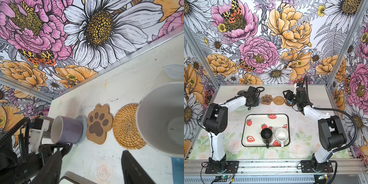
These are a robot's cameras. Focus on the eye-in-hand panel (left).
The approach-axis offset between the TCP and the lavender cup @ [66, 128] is 7.7 in.
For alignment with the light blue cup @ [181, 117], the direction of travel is right.
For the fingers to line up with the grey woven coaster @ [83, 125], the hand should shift 1.1 in left.
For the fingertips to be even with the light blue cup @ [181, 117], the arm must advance 3.4 in.
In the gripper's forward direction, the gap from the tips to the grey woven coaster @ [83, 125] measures 9.8 in.
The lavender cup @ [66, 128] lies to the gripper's left.
